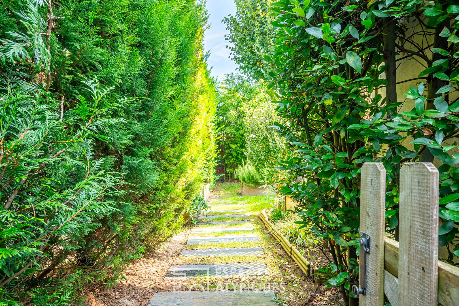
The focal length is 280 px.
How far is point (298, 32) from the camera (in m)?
1.08
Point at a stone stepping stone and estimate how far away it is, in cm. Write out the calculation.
Position in the image: (216, 271)
Opposite edges: (166, 273), (266, 268)
Size in pixels = sqrt((266 - 166)**2 + (273 - 268)**2) = 100 px
Actual size ~ 69.3 cm
Depth = focal length * actual size / size in pixels = 280 * 69.3 / 100 = 194.0 cm
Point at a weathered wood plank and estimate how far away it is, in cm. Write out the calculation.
Position in the image: (391, 256)
Opposite edges: (390, 238), (393, 275)
Size in pixels = sqrt((393 - 390)**2 + (275 - 238)**2) = 37 px
Actual size ~ 10.4 cm
Depth = focal length * actual size / size in pixels = 280 * 10.4 / 37 = 78.7 cm
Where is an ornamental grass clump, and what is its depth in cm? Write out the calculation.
Position in the image: (295, 231)
Opposite edges: (277, 219), (316, 244)
Size in pixels = sqrt((316 - 277)**2 + (244 - 219)**2) = 46 px
Actual size ~ 36.8 cm
Depth = focal length * actual size / size in pixels = 280 * 36.8 / 46 = 224.0 cm
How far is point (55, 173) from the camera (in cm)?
106.1
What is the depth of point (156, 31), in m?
1.65
